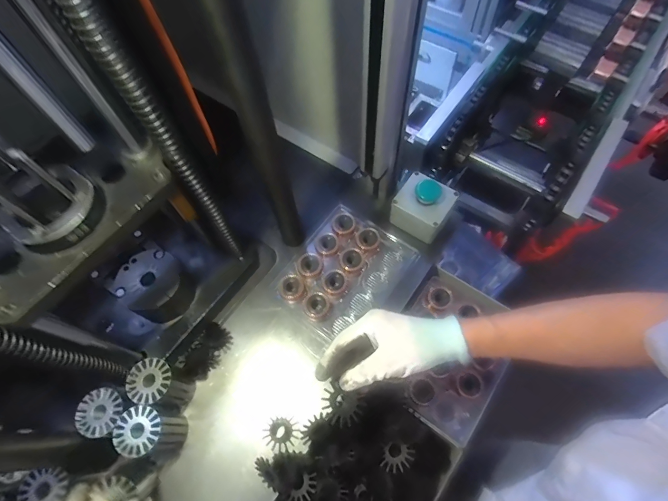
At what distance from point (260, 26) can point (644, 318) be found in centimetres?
58.7

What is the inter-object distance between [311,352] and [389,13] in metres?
0.420

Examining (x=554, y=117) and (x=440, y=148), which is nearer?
(x=440, y=148)

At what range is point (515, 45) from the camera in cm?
68.6

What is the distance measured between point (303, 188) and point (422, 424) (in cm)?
43.4

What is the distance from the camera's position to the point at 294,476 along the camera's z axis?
448mm

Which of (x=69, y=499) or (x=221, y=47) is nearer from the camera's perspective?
(x=221, y=47)

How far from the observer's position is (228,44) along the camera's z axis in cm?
30.1

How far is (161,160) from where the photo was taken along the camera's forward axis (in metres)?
0.370

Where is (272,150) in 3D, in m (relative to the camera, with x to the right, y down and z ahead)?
(-0.068, -0.110, 0.413)

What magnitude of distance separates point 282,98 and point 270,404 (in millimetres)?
486

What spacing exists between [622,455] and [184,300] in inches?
20.22

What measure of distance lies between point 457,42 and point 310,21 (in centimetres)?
59.3

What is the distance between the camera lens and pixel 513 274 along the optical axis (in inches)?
34.46

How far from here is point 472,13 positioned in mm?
854

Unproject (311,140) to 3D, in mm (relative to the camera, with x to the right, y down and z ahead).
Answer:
(-41, -201, 683)

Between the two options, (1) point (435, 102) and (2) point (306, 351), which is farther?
(1) point (435, 102)

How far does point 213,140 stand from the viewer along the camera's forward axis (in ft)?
1.859

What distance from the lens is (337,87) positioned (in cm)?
54.9

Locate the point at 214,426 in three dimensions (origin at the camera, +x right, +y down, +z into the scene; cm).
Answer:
(-15.8, 23.2, 49.4)

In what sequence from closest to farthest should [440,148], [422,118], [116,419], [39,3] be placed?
[39,3] → [116,419] → [440,148] → [422,118]

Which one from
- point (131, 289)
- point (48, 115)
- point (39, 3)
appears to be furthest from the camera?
point (131, 289)

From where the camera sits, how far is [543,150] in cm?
82.8
